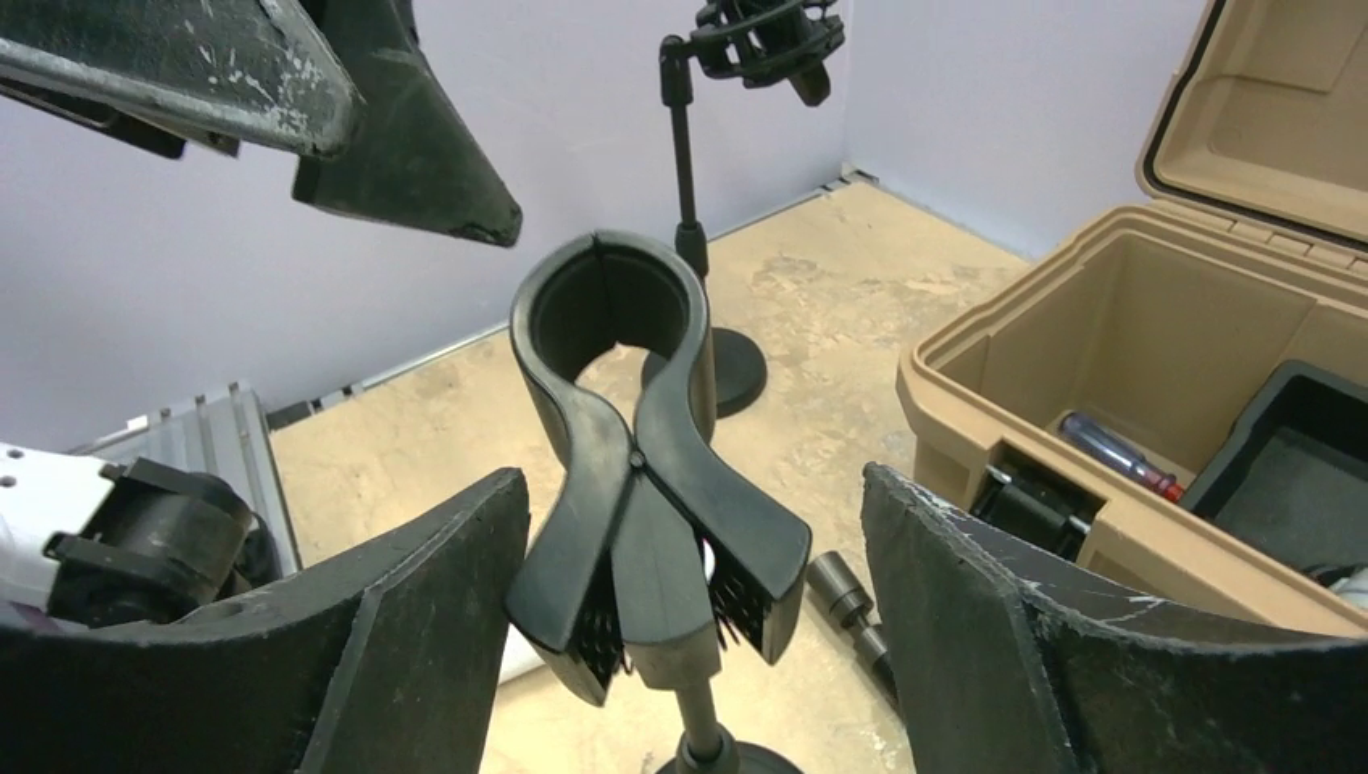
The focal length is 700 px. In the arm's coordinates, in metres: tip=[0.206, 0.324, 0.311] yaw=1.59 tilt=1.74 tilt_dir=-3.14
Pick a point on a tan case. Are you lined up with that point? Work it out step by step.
Tan case: pixel (1204, 286)
Going straight down, the gripper lands at: (688, 520)
Offset right in the image: about 0.299 m
Offset up in the image: about 0.271 m
Image right, in the arm's axes = (cos(yaw), sin(yaw)) = (cos(1.59), sin(1.59)) = (-0.019, 1.000)
Image up, in the arm's axes = (-sin(yaw), cos(yaw)) = (-1.000, -0.019)
Move = offset right * image right + offset up * image up = 0.299 * (-0.019, 1.000) + 0.271 * (-1.000, -0.019) = (-0.277, 0.294) m
New position = tip + move = (0.206, 0.324) + (-0.277, 0.294) = (-0.071, 0.618) m
Length of the move = sqrt((-0.277)^2 + 0.294^2) = 0.404 m
Lined up (within 0.02 m)? 0.404 >= 0.02, so no
